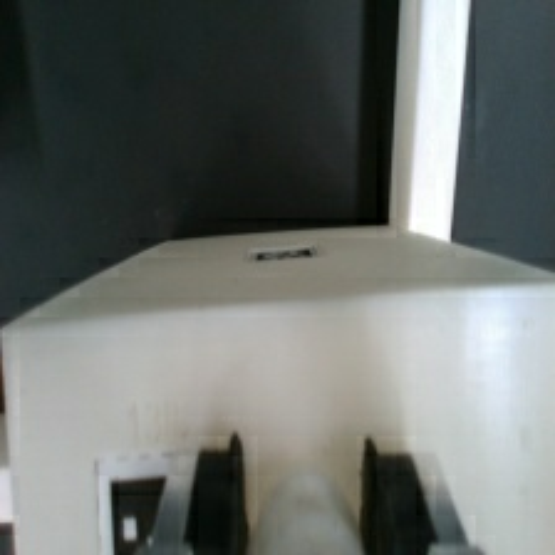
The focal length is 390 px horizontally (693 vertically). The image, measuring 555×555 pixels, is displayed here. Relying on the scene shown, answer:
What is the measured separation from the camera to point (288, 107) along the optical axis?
0.656ft

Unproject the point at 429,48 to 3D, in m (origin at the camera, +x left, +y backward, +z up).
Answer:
(-0.063, -0.166, 0.053)

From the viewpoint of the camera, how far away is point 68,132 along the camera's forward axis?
199mm

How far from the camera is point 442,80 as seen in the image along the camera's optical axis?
0.170m

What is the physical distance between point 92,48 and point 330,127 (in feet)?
0.391

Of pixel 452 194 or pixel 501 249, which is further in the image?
pixel 501 249

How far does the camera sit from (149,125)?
0.200m

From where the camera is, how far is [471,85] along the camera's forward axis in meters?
0.200

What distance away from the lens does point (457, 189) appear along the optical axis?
0.695 ft

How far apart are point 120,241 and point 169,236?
0.027 m

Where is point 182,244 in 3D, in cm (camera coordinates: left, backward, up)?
(3.8, -15.1, 0.6)

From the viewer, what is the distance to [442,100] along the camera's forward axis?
172mm

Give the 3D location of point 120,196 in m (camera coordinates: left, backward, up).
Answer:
(0.085, -0.207, 0.023)

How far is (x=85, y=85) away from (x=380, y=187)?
15.3 cm

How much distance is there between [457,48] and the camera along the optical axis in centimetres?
16.6

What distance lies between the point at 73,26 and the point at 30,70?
26 mm

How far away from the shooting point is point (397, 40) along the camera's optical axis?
19.5cm

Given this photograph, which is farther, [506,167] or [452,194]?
[506,167]

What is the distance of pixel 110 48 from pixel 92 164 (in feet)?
0.116

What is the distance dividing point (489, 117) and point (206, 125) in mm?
146

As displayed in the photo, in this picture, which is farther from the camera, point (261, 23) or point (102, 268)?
point (102, 268)
